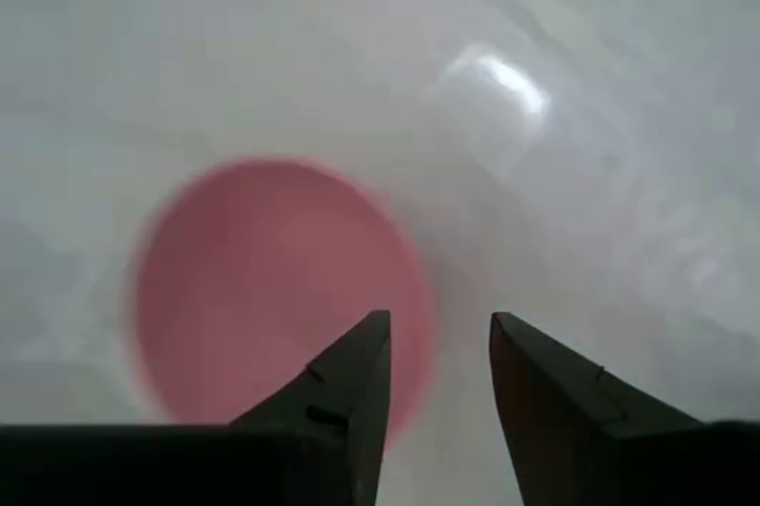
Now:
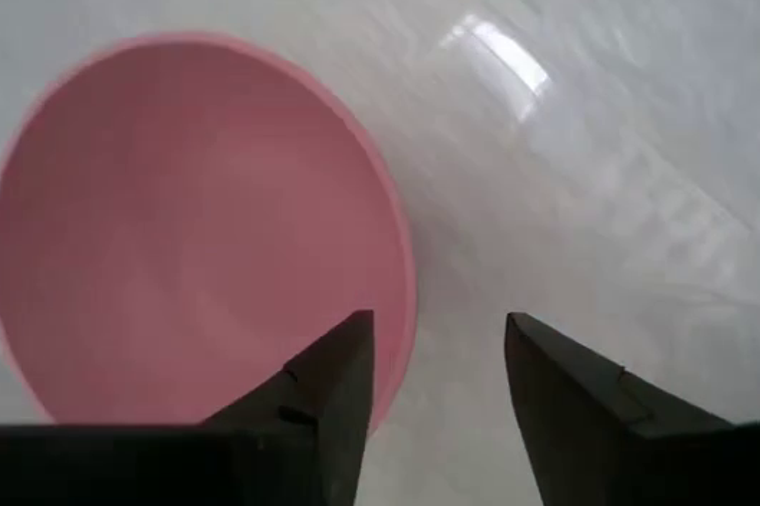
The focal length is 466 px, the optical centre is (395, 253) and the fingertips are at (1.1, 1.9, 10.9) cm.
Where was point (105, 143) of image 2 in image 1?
[213, 231]
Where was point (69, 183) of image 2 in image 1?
[187, 260]
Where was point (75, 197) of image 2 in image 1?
[189, 269]
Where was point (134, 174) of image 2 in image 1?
[229, 250]
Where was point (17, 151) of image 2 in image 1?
[158, 242]
